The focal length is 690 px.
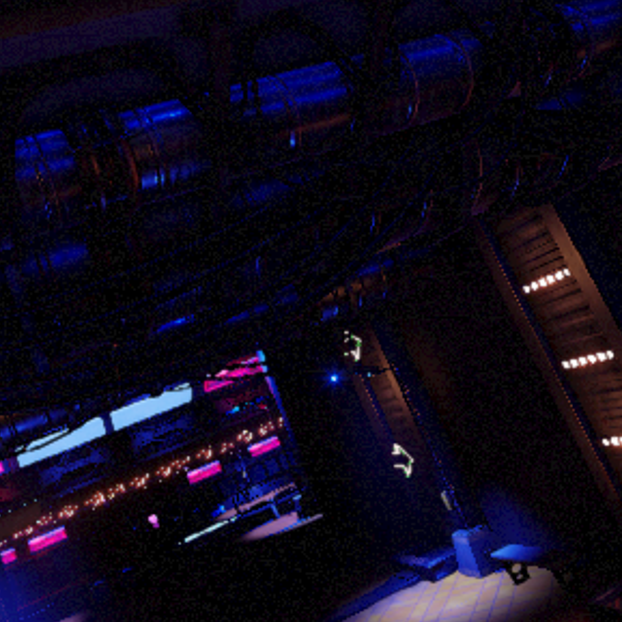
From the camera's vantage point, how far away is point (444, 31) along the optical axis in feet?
25.4

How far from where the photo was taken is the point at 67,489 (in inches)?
1380

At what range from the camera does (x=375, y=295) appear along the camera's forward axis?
17.4m

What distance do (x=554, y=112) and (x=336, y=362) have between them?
63.2ft

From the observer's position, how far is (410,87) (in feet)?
22.3

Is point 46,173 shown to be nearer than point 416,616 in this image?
Yes

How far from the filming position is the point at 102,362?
5.68m

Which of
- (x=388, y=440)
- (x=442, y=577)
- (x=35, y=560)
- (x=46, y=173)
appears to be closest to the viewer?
(x=46, y=173)

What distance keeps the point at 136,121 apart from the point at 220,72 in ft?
3.04

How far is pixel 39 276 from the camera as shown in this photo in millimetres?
6091

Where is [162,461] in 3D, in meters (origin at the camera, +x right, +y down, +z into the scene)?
(-11.01, 10.75, 49.87)

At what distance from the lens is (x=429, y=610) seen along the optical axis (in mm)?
18429

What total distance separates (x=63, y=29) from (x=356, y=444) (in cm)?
2466

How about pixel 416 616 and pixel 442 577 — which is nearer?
pixel 416 616

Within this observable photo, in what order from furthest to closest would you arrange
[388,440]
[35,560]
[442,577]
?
[35,560] → [388,440] → [442,577]

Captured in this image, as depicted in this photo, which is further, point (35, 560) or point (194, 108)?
point (35, 560)

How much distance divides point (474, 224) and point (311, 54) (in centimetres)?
958

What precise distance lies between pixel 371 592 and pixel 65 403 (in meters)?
17.4

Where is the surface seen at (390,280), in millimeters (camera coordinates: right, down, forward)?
(1834, -811, 17420)

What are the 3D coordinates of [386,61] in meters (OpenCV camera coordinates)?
(0.70, -2.46, 6.73)

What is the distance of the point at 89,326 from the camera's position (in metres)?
5.99

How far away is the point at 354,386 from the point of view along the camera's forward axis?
2630 centimetres

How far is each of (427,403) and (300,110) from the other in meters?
16.1
